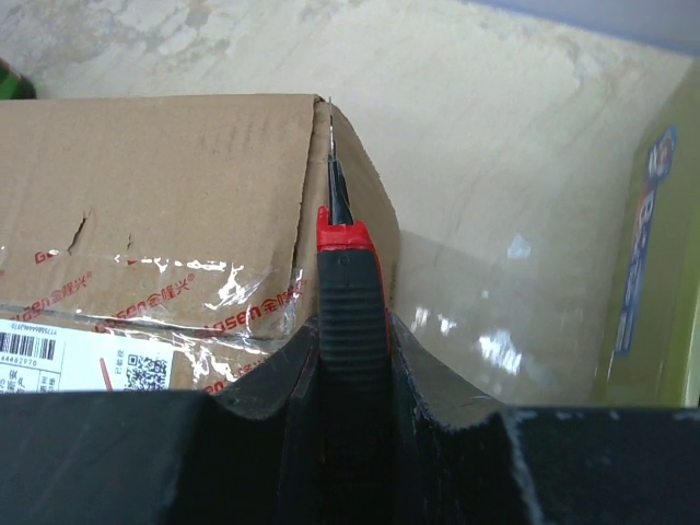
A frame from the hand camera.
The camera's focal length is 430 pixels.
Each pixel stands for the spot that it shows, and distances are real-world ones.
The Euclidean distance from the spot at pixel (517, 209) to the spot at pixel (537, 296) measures 0.066 metres.
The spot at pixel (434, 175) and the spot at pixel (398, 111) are 0.065 metres apart.
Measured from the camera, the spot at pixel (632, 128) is 0.312 metres away.
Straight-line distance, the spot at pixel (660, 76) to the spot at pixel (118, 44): 0.491 metres.
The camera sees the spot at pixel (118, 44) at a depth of 0.434 metres.
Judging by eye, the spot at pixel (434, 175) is 0.339 metres from the camera.
